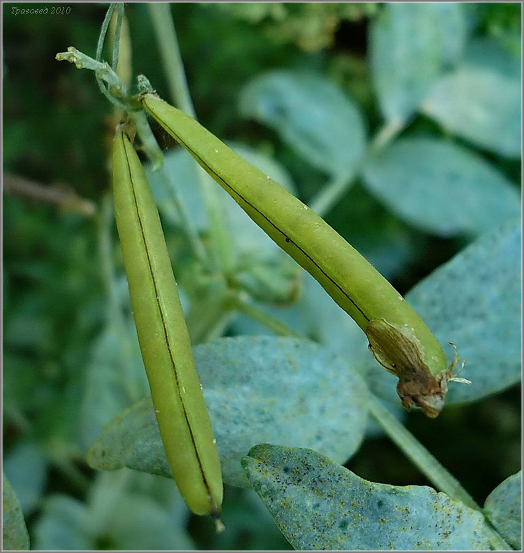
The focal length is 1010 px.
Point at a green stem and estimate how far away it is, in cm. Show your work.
Pixel: (387, 424)
Edges: (238, 299), (481, 509)
Apparent size = √((481 - 238)² + (509 - 299)²) = 321 px
Physical size ≈ 4.5 cm
Distance from the camera = focal length · physical size / apparent size = 1010 · 4.5 / 321 = 14.2 cm
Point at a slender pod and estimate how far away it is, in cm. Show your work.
Pixel: (165, 335)
Edges: (119, 129), (205, 513)
Apparent size = √((205 - 119)² + (513 - 129)²) = 394 px
Physical size ≈ 4.5 cm
Distance from the camera = focal length · physical size / apparent size = 1010 · 4.5 / 394 = 11.5 cm
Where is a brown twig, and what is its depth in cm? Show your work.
Pixel: (48, 194)
Edges: (2, 180), (96, 209)
Apparent size = √((96 - 2)² + (209 - 180)²) = 98 px
Physical size ≈ 1.8 cm
Distance from the camera = focal length · physical size / apparent size = 1010 · 1.8 / 98 = 18.6 cm
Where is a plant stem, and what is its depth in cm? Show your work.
Pixel: (169, 185)
Edges: (135, 112), (206, 265)
Apparent size = √((206 - 135)² + (265 - 112)²) = 169 px
Physical size ≈ 2.4 cm
Distance from the camera = focal length · physical size / apparent size = 1010 · 2.4 / 169 = 14.3 cm
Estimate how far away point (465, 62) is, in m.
0.209
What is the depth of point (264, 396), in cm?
13.4
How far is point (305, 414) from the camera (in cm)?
13.5
